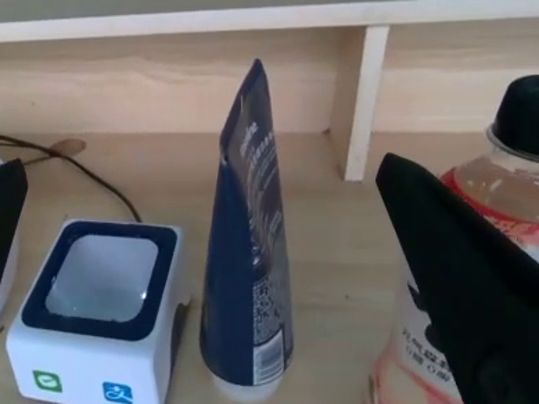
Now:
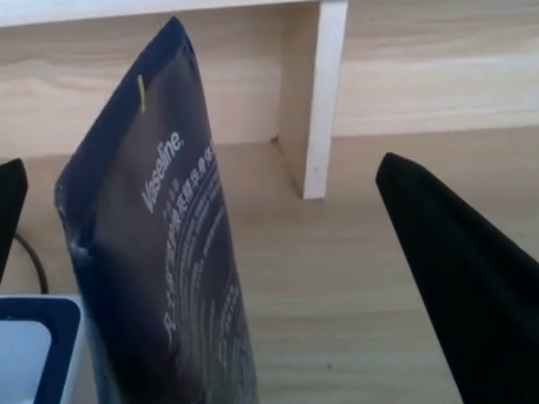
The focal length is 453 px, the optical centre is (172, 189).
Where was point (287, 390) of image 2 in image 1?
[313, 310]
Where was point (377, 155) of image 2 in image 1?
[413, 149]
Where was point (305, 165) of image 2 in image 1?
[347, 153]
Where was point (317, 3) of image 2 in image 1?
[364, 27]
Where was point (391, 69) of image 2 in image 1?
[433, 77]
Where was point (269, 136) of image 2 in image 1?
[322, 128]
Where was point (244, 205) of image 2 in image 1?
[295, 182]
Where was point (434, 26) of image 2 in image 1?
[473, 42]
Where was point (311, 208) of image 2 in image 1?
[351, 188]
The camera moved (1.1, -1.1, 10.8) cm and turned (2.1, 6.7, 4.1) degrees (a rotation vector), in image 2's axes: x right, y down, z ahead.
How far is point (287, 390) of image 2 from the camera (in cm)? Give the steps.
Match in image 1: (313, 310)
Lens distortion: small
Without the rotation = (313, 310) rotated by (-2.1, -6.7, -4.1) degrees = (266, 316)
Shift in y = 316 − 390 = -74 px
Pixels from centre = 316 − 189 = 127 px
Depth = (focal length × move down − pixels from centre × move ahead) / shift = (453 × (-1.1) − 127 × 10.8) / (-74) = (-498.3 − 1371.6) / (-74) = -1869.9 / (-74) = 25.3 cm
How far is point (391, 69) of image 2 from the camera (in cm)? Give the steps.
Match in image 1: (433, 77)
Lens distortion: small
Without the rotation = (433, 77) rotated by (-2.1, -6.7, -4.1) degrees = (357, 85)
Shift in x = 357 − 391 = -34 px
Pixels from centre = 357 − 172 = 185 px
Depth = (focal length × move right − pixels from centre × move ahead) / shift = (453 × 1.1 − 185 × 10.8) / (-34) = (498.3 − 1998) / (-34) = -1499.7 / (-34) = 44.1 cm
